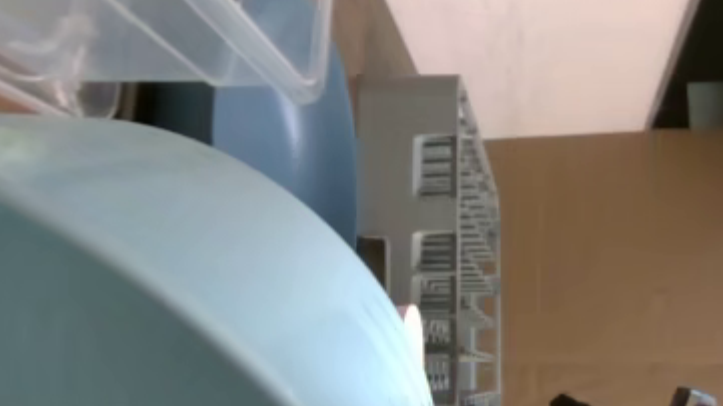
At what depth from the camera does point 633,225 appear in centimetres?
106.7

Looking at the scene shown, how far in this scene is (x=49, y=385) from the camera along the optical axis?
121 mm

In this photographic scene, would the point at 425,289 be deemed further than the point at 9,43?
Yes

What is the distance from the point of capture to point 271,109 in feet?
1.403

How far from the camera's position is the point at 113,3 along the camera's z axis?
20.5cm

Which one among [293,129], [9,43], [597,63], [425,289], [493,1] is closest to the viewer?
[9,43]

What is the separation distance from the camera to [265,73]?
215 millimetres

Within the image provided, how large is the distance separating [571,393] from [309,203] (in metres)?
0.767

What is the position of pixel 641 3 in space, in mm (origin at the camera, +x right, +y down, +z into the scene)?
(338, -241, 767)

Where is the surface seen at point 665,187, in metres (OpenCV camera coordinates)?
(0.518, -0.028, 1.065)

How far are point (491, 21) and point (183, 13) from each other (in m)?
0.665

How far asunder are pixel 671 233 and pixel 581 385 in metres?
0.297

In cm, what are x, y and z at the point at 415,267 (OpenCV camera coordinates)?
(5.1, 6.0, 59.9)

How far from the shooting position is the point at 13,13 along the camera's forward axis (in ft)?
0.702

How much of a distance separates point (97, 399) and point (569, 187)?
107.9cm

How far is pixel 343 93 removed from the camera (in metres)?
0.446

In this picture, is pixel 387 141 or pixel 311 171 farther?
pixel 387 141

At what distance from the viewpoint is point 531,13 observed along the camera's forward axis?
0.792 m

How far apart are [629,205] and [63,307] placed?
1.087 metres

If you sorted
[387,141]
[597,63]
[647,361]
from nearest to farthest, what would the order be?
[387,141] → [597,63] → [647,361]

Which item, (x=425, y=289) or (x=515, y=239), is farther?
(x=515, y=239)

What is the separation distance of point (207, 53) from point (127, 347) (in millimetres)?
125

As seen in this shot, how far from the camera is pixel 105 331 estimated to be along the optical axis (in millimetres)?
118
